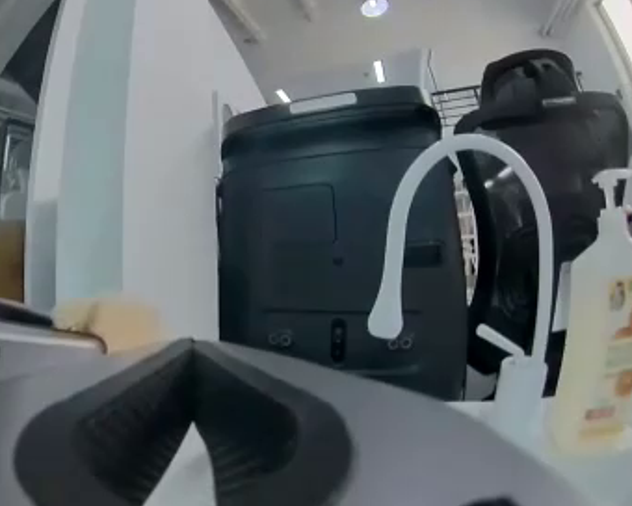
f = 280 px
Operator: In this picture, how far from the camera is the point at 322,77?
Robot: Approx. 521.7 cm
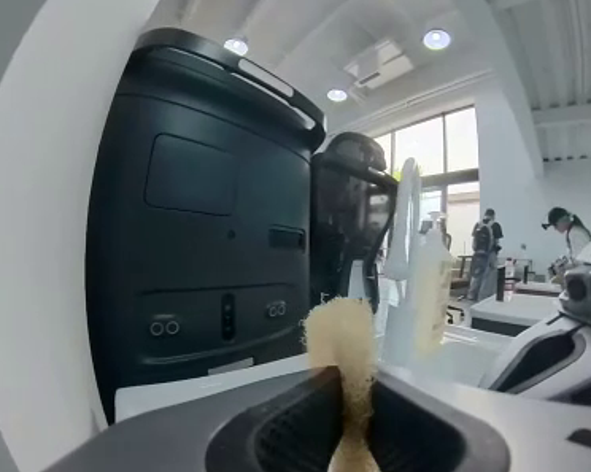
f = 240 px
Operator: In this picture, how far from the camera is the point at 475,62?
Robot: Approx. 319.9 cm
